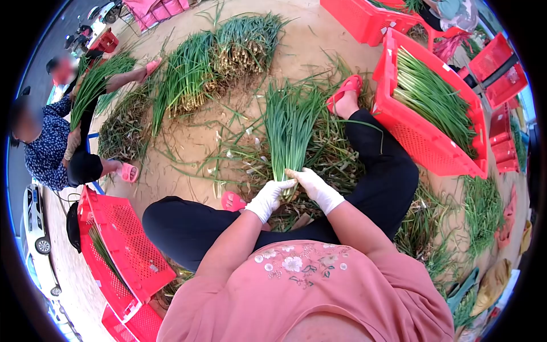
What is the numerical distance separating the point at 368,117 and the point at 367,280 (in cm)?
51.8

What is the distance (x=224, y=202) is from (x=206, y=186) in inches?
4.36

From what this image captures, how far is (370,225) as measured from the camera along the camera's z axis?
318 millimetres

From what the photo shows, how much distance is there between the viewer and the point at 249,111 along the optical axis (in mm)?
734

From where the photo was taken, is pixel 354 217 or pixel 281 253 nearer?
pixel 281 253

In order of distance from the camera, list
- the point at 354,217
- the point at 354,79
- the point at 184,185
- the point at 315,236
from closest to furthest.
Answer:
1. the point at 354,217
2. the point at 315,236
3. the point at 354,79
4. the point at 184,185

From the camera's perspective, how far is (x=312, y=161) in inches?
25.28

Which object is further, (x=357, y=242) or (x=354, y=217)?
(x=354, y=217)

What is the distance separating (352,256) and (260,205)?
0.25 meters

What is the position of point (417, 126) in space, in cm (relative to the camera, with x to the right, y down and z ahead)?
(45.3, -13.7, 40.2)

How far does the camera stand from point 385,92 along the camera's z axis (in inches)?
14.87

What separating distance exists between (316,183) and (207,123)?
1.873 ft

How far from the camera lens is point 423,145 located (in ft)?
1.57

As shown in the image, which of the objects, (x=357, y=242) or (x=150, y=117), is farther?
(x=150, y=117)

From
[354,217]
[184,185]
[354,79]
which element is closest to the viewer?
[354,217]

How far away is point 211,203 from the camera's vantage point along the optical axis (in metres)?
0.69

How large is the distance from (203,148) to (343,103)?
2.053ft

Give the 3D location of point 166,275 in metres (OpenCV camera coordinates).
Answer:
(-0.503, 0.493, 0.589)

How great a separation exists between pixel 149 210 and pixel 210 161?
1.246 ft

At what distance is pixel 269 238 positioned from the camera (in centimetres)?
40.5

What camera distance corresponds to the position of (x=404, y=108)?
0.37 meters

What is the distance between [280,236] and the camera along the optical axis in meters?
0.41

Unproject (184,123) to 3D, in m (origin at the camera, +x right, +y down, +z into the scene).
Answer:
(-0.432, -0.223, 0.748)
